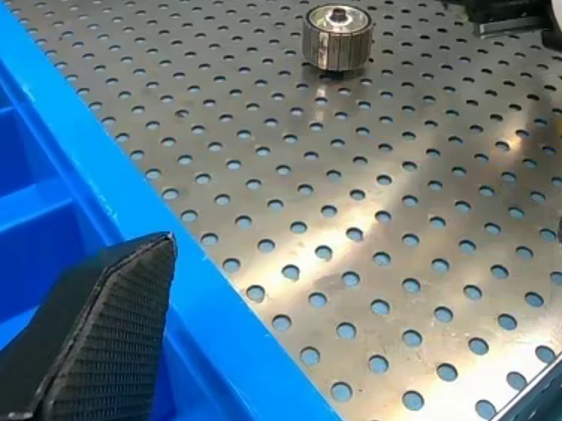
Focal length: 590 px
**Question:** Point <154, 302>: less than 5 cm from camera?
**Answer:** no

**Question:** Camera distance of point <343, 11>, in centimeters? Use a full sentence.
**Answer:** Seen from the camera, point <343, 11> lies at a depth of 29.4 cm.

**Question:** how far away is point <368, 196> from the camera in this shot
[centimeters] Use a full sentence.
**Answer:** Point <368, 196> appears at a camera distance of 23.7 cm.

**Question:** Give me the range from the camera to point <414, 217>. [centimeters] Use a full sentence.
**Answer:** Looking through the camera, point <414, 217> is about 22.9 cm away.

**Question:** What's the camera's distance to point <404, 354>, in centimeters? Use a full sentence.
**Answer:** The range from the camera to point <404, 354> is 18.7 cm.

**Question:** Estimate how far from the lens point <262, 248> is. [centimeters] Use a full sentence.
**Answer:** Seen from the camera, point <262, 248> lies at a depth of 22.0 cm.

